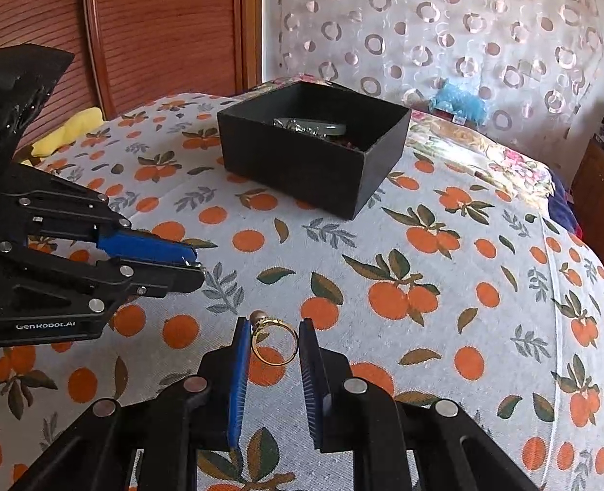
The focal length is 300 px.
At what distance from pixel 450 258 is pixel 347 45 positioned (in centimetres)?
208.9

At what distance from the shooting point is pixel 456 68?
149.8 cm

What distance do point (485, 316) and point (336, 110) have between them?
0.783 feet

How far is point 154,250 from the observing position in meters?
0.156

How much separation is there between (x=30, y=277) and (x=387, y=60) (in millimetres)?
2153

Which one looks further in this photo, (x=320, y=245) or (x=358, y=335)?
(x=320, y=245)

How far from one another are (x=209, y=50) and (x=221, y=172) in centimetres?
111.0

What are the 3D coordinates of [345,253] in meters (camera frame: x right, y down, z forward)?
(0.029, 0.005, 0.195)

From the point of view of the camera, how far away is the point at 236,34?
1.084 m

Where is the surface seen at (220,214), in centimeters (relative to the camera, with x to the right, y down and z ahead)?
(-6.0, -2.3, 21.6)

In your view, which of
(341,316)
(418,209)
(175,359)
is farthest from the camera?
(418,209)

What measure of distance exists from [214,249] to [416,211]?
160 mm

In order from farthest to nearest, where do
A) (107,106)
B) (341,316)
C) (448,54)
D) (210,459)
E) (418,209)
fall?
1. (448,54)
2. (107,106)
3. (418,209)
4. (341,316)
5. (210,459)

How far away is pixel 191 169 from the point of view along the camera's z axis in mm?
260

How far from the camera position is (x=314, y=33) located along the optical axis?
5.780 ft

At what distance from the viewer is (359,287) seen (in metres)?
0.177

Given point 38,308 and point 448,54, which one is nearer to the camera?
point 38,308

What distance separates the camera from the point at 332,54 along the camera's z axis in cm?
182.1

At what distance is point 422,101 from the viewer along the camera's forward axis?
1.760 metres

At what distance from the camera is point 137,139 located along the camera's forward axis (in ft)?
1.025

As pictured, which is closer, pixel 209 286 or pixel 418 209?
pixel 209 286

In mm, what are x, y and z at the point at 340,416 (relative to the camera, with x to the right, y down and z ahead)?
(11, 46, 72)

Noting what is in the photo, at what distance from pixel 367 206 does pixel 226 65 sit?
1.255 metres
